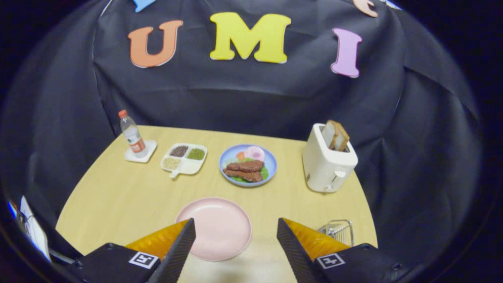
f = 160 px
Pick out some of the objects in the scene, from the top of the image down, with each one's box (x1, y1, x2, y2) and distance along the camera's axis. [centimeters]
- plastic bottle: [118, 110, 148, 158], 47.1 cm
- bread slice: [322, 120, 337, 150], 49.2 cm
- bread slice: [334, 122, 349, 152], 45.6 cm
- white toaster: [302, 123, 358, 193], 43.4 cm
- white divided dish: [124, 140, 157, 163], 62.5 cm
- white divided dish: [161, 143, 207, 179], 55.2 cm
- blue plate: [219, 144, 277, 187], 59.4 cm
- grilled meat: [226, 160, 264, 172], 54.2 cm
- grilled meat: [224, 168, 263, 182], 51.0 cm
- pink plate: [175, 198, 252, 261], 38.7 cm
- metal wire rack: [318, 219, 354, 247], 36.6 cm

